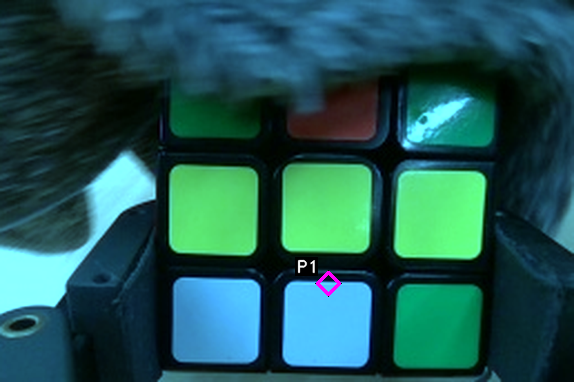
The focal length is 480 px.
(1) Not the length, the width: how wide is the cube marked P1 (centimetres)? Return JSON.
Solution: {"value_cm": 5.8}
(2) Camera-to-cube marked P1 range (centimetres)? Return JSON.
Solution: {"value_cm": 8.5}
